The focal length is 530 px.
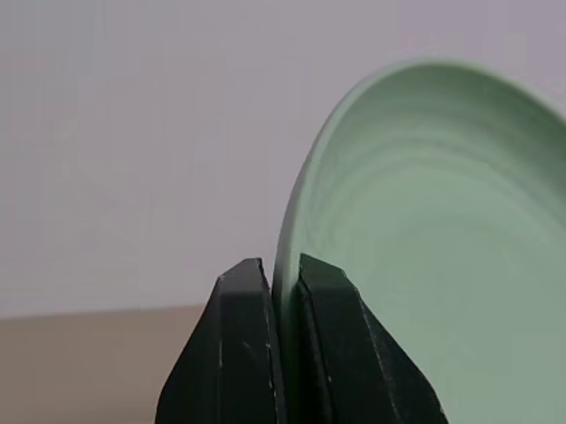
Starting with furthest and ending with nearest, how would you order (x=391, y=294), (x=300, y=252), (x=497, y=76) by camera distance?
(x=497, y=76) → (x=391, y=294) → (x=300, y=252)

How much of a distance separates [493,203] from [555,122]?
0.136ft

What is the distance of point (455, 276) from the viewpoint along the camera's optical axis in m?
0.156

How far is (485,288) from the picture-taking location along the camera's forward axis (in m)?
0.162

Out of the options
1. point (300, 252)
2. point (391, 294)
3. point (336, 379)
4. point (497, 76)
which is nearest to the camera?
point (336, 379)

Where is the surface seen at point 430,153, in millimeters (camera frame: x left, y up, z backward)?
(-44, 18, -166)

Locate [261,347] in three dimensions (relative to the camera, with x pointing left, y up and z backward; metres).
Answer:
(0.003, -0.017, -0.067)

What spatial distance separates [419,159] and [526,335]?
0.063m

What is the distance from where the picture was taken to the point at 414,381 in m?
0.068

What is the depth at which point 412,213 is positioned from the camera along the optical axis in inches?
6.06

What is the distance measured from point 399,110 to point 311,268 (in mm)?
84

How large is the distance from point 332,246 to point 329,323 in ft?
0.181

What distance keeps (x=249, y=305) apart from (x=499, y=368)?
4.25 inches

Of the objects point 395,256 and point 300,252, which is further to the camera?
point 395,256

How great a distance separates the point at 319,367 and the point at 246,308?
1.3cm

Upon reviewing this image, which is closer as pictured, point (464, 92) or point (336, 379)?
point (336, 379)

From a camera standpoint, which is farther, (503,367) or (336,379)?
(503,367)

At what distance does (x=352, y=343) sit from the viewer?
7.1cm

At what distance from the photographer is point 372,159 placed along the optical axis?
0.484 ft

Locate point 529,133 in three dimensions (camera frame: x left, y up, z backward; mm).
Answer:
(-84, 27, -190)

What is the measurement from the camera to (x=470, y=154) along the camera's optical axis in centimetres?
17.8

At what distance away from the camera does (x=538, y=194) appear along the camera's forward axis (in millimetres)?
193

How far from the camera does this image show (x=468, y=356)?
0.147 m
